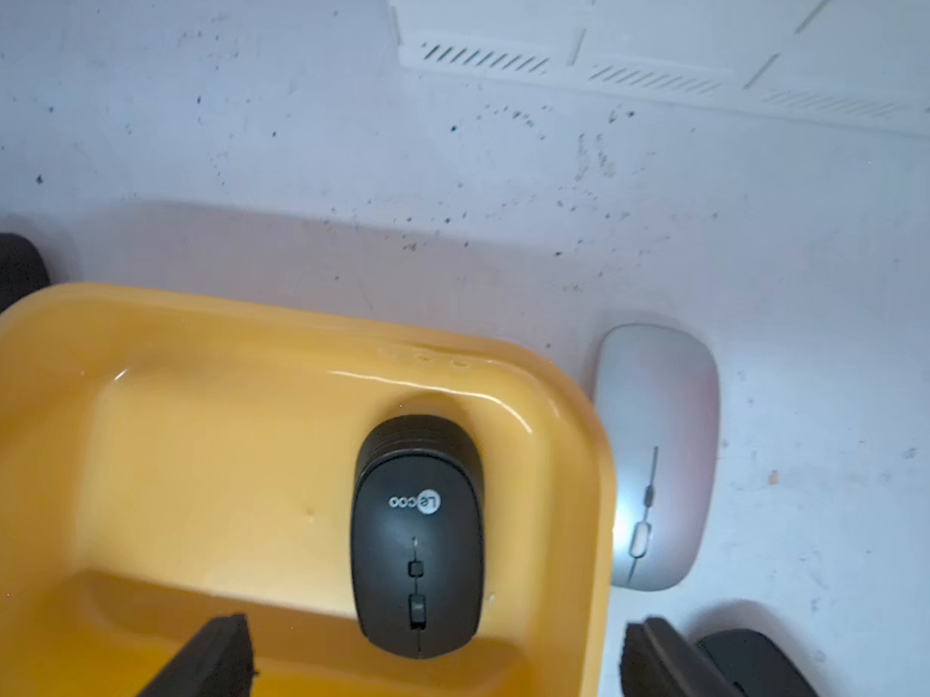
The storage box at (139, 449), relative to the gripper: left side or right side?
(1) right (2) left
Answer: 2
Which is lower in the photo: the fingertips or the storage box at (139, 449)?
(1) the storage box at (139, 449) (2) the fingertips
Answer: 2
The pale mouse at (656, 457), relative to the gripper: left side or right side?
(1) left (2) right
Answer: 2
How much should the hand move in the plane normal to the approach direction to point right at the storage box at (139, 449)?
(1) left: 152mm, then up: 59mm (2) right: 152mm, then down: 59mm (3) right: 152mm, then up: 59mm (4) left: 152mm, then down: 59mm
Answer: 4
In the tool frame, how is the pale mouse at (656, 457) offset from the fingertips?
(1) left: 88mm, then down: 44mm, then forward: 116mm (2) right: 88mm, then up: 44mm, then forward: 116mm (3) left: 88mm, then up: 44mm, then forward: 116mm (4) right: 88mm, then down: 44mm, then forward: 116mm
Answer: 4
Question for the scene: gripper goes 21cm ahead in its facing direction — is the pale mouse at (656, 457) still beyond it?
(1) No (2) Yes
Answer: 1
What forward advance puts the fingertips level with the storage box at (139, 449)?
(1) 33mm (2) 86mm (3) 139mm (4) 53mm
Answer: 3
